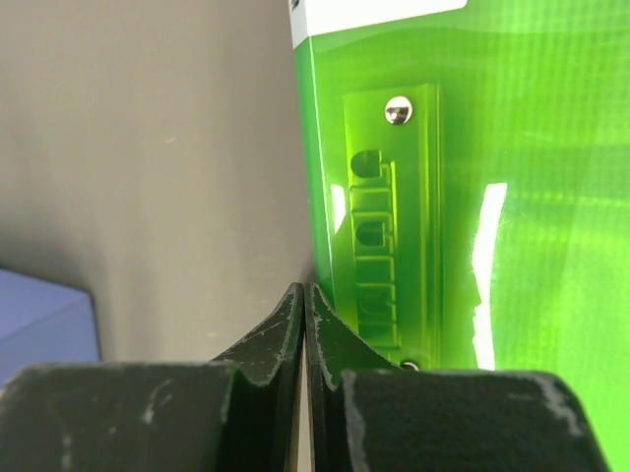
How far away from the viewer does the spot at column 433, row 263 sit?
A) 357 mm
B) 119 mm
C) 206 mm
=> B) 119 mm
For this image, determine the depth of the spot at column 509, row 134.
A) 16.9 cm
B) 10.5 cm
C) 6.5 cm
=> B) 10.5 cm
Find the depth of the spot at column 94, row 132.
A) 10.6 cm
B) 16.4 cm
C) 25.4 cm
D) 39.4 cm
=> B) 16.4 cm
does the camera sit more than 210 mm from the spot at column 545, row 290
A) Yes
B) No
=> B) No
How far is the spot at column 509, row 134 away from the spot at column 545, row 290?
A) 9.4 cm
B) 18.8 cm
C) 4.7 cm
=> C) 4.7 cm
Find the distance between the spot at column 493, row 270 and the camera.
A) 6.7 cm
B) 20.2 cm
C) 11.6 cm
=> C) 11.6 cm
